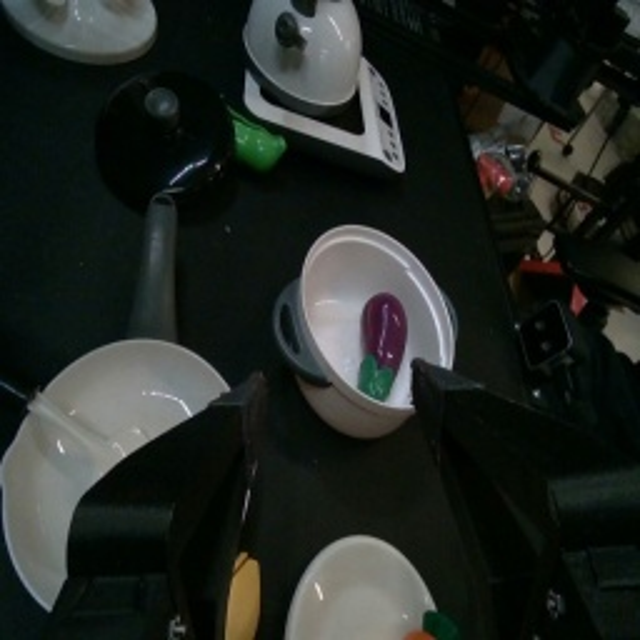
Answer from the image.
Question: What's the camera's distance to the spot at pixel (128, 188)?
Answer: 37.4 centimetres

